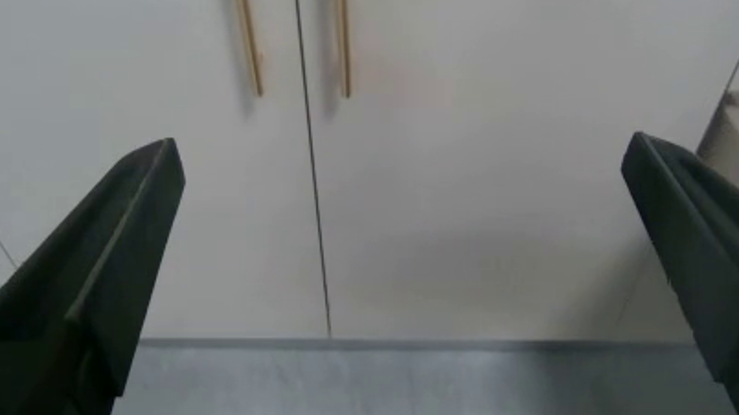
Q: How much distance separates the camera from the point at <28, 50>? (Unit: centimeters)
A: 54.9 centimeters
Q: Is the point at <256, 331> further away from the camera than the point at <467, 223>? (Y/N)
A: Y
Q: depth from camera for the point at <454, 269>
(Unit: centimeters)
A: 77.7 centimeters
